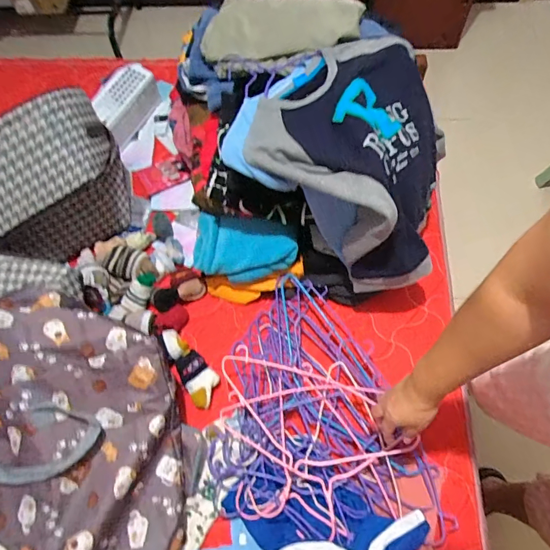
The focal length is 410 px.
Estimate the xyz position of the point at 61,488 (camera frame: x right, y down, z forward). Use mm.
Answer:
(-328, 328, 621)

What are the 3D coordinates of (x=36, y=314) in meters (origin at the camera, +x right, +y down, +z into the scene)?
(-0.374, 0.062, 0.636)

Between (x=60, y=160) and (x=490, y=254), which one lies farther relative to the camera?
(x=490, y=254)

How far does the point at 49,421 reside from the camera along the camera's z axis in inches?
24.45

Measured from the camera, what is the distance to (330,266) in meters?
0.837

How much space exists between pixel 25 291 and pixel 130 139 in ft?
1.968

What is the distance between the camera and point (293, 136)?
68.3 centimetres

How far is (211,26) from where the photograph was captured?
0.892 metres

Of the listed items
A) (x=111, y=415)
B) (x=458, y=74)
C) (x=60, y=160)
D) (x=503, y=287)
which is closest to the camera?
(x=503, y=287)

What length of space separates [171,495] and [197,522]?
0.279 feet

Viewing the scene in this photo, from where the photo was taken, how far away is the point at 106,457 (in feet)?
2.126

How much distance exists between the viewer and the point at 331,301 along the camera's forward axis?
2.853 feet

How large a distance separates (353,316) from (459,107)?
5.020ft

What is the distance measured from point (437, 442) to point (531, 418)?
20.0 cm

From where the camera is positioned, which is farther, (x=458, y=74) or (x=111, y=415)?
(x=458, y=74)

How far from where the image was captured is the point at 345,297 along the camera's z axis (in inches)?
34.16

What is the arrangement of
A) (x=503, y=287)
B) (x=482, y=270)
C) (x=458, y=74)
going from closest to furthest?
(x=503, y=287) → (x=458, y=74) → (x=482, y=270)

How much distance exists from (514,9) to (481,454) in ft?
5.860

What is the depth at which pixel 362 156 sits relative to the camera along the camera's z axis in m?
0.637

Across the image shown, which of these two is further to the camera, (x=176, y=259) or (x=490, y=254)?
(x=490, y=254)

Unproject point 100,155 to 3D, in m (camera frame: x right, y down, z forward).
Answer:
(-0.365, -0.251, 0.846)

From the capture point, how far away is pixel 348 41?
0.792m

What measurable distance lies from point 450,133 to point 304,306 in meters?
1.602
